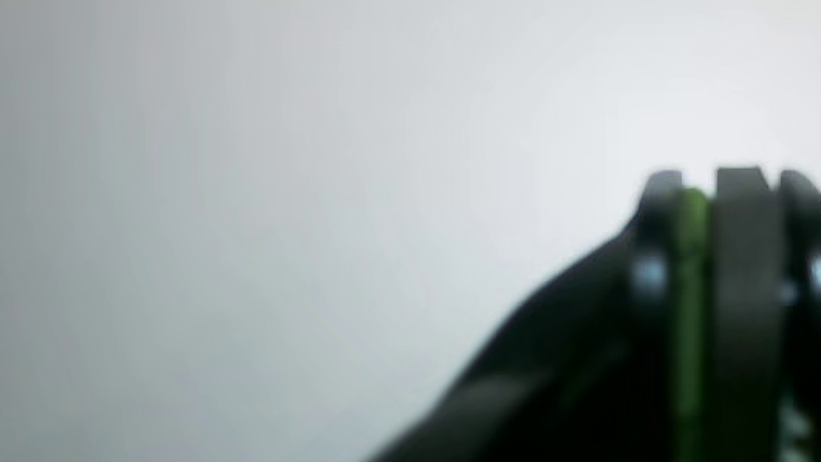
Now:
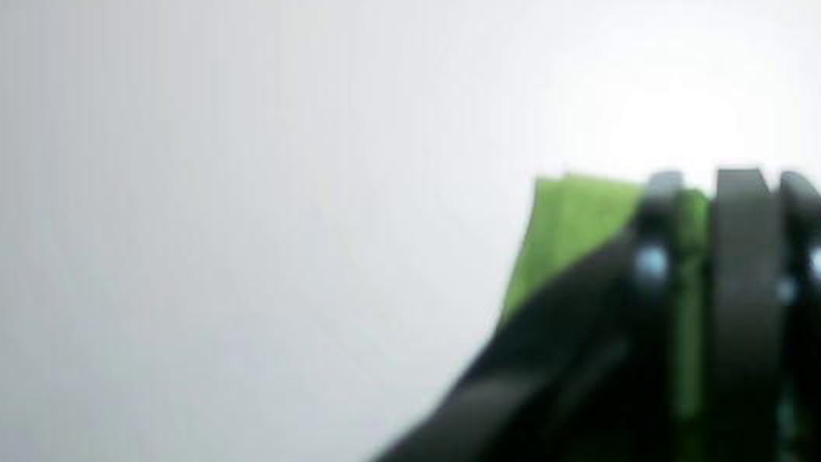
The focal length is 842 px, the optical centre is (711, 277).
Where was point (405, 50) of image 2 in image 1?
out of view
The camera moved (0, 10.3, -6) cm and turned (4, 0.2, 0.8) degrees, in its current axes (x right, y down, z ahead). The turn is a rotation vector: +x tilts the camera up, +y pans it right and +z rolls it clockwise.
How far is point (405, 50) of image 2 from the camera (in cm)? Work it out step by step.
In image 1: out of view, so can't triangulate
Depth ≈ 16.5 cm
